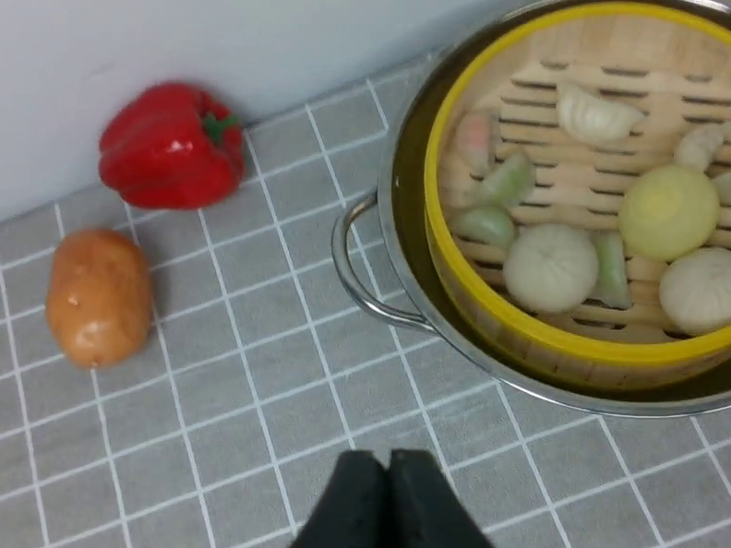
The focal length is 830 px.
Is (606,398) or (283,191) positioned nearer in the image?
(606,398)

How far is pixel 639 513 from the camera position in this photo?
461 millimetres

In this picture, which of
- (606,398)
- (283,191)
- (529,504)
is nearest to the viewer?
(606,398)

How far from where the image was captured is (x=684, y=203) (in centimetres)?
45.2

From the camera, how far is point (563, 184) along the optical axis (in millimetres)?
510

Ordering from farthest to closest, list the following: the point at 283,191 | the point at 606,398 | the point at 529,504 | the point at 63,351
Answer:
the point at 283,191, the point at 63,351, the point at 529,504, the point at 606,398

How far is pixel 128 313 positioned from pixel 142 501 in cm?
11.4

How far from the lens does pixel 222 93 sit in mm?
575

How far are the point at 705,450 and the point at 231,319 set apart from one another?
0.298 metres

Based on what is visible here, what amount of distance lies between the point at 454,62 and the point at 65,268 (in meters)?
0.269

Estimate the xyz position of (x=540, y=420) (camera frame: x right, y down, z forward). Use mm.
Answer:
(103, 87, 489)

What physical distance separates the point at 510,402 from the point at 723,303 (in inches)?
5.18

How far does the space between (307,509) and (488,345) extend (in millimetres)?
143

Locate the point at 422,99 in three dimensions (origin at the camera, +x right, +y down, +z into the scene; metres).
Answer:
(0.034, -0.106, 0.509)

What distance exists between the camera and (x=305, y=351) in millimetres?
525

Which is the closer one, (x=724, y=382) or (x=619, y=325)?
(x=724, y=382)

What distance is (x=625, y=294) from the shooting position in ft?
1.549

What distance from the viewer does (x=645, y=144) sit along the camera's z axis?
0.513 meters

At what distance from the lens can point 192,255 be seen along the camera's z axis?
56.5cm

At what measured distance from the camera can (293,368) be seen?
1.711 ft

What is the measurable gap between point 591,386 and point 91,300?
29.3 cm

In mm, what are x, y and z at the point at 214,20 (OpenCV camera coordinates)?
(-92, -155, 517)

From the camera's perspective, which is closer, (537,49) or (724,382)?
(724,382)
